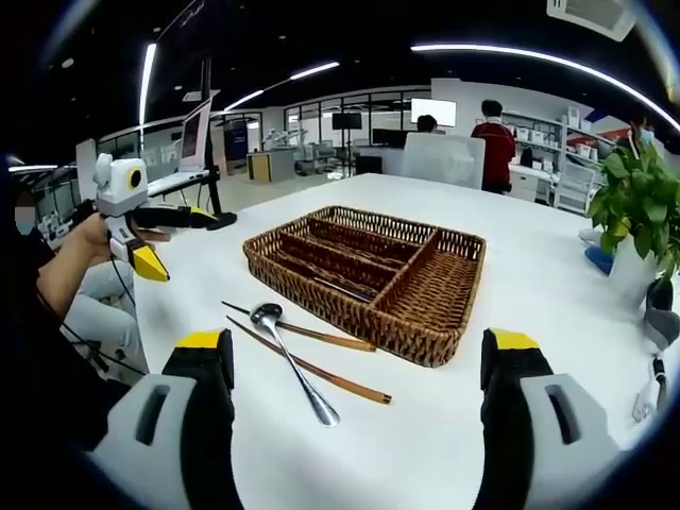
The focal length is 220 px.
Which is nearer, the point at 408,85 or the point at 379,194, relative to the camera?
the point at 379,194

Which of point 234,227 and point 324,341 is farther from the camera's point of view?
point 234,227

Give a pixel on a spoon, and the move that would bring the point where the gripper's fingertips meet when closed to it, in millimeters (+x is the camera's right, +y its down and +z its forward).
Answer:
(292, 359), offset (-75, 75, 84)

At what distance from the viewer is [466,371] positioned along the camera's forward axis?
188mm

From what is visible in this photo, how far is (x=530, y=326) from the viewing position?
22.6cm

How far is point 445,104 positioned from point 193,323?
322.8 cm

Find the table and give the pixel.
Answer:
[553,308]

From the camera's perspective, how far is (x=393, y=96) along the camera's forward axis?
4594 mm

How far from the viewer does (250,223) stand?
59.4 cm

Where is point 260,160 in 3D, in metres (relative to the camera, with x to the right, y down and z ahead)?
(-1.992, -1.699, 4.452)

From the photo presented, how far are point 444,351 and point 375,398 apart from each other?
8.0 cm

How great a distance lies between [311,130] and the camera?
17.902 ft

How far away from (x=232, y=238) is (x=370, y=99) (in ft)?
17.930

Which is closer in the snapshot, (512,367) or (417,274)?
(512,367)

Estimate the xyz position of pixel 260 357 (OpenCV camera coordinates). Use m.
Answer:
(-0.101, 0.132, 0.211)

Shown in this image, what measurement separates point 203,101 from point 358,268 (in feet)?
2.759

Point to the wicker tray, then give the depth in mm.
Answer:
(367,266), 313 mm

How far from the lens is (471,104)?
3.676m

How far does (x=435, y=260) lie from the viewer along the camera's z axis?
15.00 inches

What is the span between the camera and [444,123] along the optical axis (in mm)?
2490
